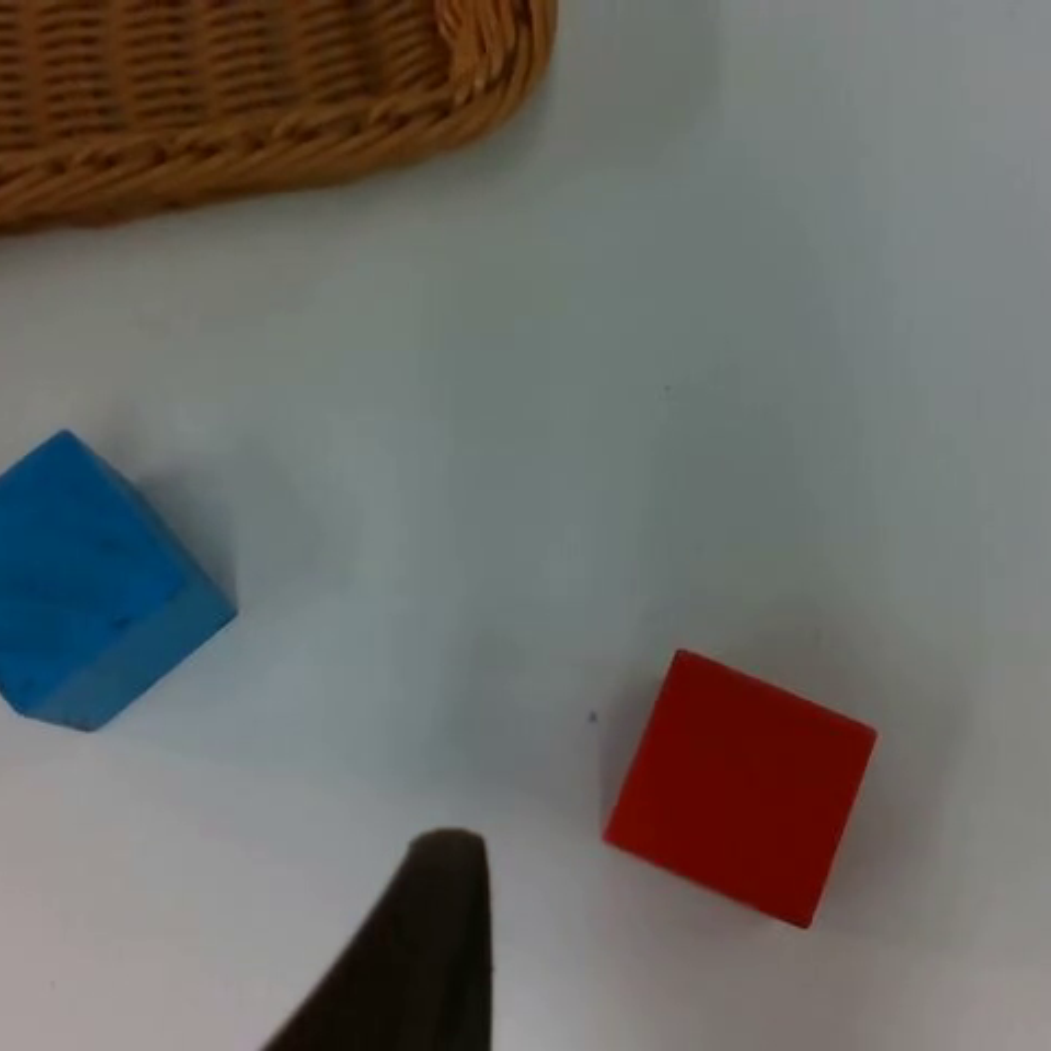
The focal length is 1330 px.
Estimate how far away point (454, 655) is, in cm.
35.3
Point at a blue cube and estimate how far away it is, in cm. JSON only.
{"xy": [66, 579], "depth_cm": 31.0}
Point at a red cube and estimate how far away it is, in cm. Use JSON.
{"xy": [741, 787], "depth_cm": 29.0}
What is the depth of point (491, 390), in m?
0.369
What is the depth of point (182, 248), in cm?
38.2
